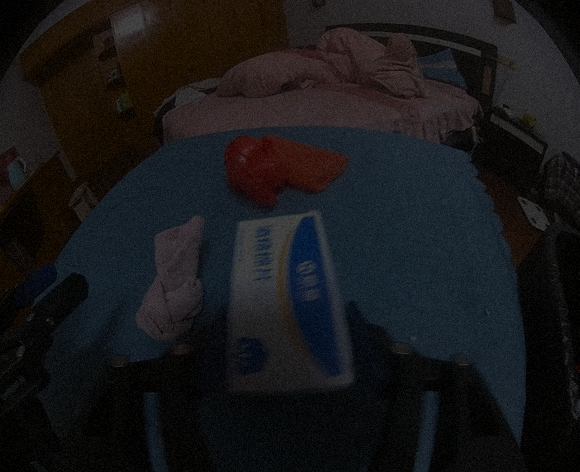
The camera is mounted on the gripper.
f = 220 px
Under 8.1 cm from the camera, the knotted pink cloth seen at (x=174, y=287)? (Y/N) N
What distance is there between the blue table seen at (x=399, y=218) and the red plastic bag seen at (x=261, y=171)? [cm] 12.4
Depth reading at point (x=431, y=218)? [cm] 16.9
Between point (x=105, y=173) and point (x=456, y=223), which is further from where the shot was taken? point (x=105, y=173)
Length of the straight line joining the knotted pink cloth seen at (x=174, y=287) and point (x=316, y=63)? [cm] 113.5
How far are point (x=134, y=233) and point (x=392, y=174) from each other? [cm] 29.7
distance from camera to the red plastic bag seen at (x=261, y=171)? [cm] 17.9
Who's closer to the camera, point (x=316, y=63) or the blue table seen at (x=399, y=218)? blue table seen at (x=399, y=218)
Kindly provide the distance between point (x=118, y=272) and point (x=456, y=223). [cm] 32.8
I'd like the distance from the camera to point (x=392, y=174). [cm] 21.6
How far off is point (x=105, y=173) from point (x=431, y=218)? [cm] 330.5
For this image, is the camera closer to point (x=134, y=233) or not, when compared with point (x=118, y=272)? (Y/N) N
